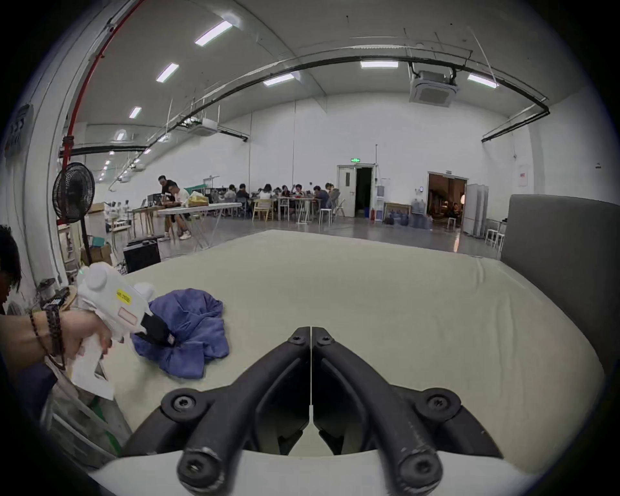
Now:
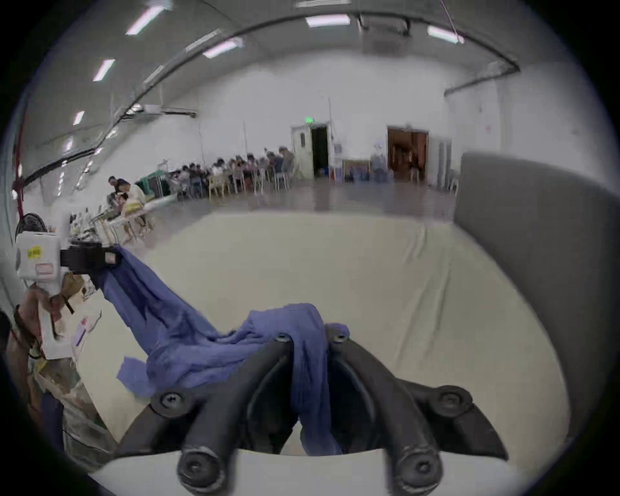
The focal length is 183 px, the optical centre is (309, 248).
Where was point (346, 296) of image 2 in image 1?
[443, 308]
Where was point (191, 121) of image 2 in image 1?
[242, 145]
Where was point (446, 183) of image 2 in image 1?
[482, 231]
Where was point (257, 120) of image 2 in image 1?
[306, 154]
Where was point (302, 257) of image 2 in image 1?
[389, 275]
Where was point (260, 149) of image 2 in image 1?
[306, 183]
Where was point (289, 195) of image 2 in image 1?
[330, 230]
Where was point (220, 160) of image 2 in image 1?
[268, 185]
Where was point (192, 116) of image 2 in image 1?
[244, 139]
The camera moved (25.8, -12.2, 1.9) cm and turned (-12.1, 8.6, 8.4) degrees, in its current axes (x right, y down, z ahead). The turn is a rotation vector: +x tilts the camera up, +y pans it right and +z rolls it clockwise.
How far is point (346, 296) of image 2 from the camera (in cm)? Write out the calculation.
In image 1: (443, 308)
Lens distortion: too large to triangulate
Depth ~ 53.8 cm
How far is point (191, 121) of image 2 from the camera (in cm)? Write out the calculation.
In image 1: (242, 145)
Lens distortion: too large to triangulate
Depth ~ 611.2 cm
